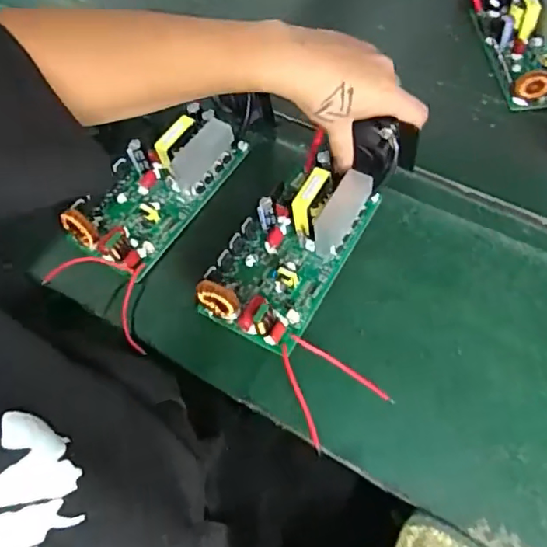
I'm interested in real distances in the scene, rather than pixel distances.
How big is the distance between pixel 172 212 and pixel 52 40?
22.3cm

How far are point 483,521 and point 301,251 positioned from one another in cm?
25.7

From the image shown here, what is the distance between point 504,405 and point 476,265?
0.12m

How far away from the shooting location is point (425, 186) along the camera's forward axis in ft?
1.76

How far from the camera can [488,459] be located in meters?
0.42

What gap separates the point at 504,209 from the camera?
0.52 metres

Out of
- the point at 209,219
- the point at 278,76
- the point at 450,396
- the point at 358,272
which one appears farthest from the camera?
the point at 209,219

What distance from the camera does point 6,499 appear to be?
21.4cm

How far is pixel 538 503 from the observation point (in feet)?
1.33

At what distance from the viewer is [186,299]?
52.1cm

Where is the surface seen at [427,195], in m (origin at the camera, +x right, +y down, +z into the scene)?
(0.153, -0.078, 0.532)

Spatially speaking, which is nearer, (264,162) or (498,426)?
(498,426)

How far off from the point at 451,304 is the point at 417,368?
2.54 inches

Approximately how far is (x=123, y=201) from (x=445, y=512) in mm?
403

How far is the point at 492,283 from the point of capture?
0.49 m

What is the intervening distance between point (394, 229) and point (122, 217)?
27.0 centimetres

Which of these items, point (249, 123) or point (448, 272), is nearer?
point (448, 272)

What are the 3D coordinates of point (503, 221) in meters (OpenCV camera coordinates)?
(0.220, -0.051, 0.513)

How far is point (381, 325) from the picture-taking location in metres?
0.49

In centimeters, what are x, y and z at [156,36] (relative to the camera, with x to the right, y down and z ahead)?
(-8.4, -17.1, 38.2)

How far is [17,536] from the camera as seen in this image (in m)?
0.22

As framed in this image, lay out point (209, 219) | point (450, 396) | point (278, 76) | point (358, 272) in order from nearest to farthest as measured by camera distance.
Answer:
1. point (278, 76)
2. point (450, 396)
3. point (358, 272)
4. point (209, 219)

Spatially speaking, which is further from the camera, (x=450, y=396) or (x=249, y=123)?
(x=249, y=123)
